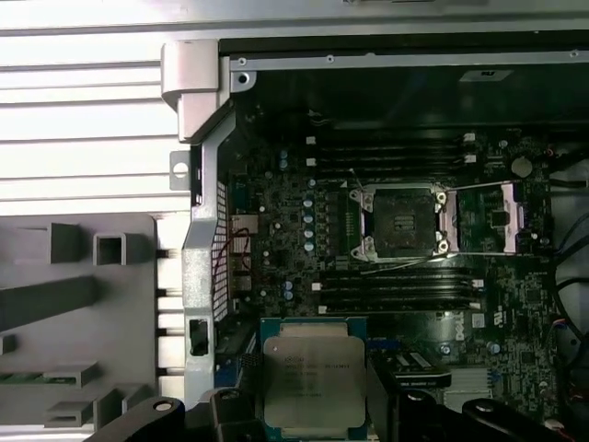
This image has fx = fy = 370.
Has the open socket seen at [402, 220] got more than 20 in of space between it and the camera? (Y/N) N
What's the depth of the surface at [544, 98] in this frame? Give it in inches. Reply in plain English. The distance from the camera to the surface at [544, 98] is 10.9 in.
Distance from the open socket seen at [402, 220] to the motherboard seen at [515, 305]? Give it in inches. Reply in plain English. The vector from the motherboard seen at [515, 305] to the open socket seen at [402, 220] has a length of 5.3 in.
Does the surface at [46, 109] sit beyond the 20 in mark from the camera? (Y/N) N
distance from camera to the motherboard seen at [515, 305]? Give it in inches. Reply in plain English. From the lens, the motherboard seen at [515, 305] is about 13.6 in away.
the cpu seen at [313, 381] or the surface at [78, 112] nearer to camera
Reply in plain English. Of the cpu seen at [313, 381] and the surface at [78, 112], nearest the camera position is the cpu seen at [313, 381].
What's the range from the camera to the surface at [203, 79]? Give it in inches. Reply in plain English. The surface at [203, 79] is at a depth of 8.1 in.
